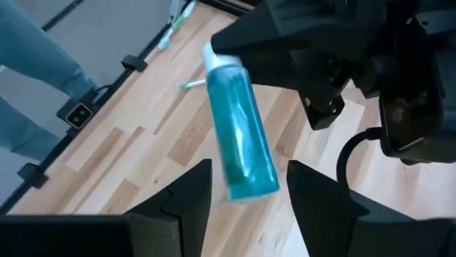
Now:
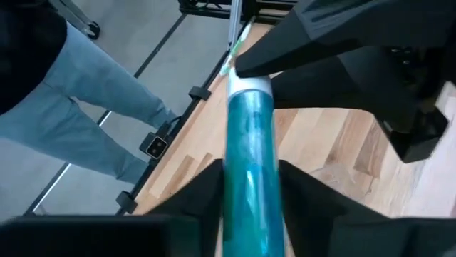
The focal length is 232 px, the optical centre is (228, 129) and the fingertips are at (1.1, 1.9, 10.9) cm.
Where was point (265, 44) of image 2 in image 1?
[238, 29]
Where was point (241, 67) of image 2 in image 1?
[220, 45]
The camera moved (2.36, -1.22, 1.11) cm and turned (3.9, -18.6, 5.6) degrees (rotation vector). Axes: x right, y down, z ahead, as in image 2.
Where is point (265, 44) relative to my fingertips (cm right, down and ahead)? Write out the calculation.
In image 1: (238, 29)
Lens distortion: small
Without the rotation = (238, 29) rotated by (-3.9, 18.6, -5.6) degrees = (306, 37)
Parallax in x = 306 - 265 = 41 px
Pixels from centre = 306 - 228 = 78 px
Depth = (focal length * move right - pixels from centre * move ahead) / parallax = (232 * 2.36 - 78 * 1.11) / 41 = (547.52 - 86.58) / 41 = 460.94 / 41 = 11.2 cm
Right of the camera = (x - centre x) * depth / focal length = (265 - 228) * 11.2 / 232 = 1.8 cm
Down from the camera = (y - centre y) * depth / focal length = (44 - 129) * 11.2 / 232 = -4.1 cm
Offset = (right, down, depth) - fingertips = (1.8, -4.1, 11.2) - (1.1, 1.9, 10.9) = (0.7, -6.0, 0.3) cm
Would the fingertips close on that exact spot? no
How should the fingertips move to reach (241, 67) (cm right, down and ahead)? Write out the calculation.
In image 1: (220, 45)
Lens distortion: small
Without the rotation = (220, 45) rotated by (-3.9, 18.6, -5.6) degrees = (289, 57)
Parallax in x = 289 - 241 = 48 px
Pixels from centre = 289 - 228 = 61 px
Depth = (focal length * move right - pixels from centre * move ahead) / parallax = (232 * 2.36 - 61 * 1.11) / 48 = (547.52 - 67.71) / 48 = 479.81 / 48 = 10.0 cm
Right of the camera = (x - centre x) * depth / focal length = (241 - 228) * 10.0 / 232 = 0.6 cm
Down from the camera = (y - centre y) * depth / focal length = (67 - 129) * 10.0 / 232 = -2.7 cm
Offset = (right, down, depth) - fingertips = (0.6, -2.7, 10.0) - (1.1, 1.9, 10.9) = (-0.5, -4.6, -0.9) cm
Would the fingertips close on that exact spot? no
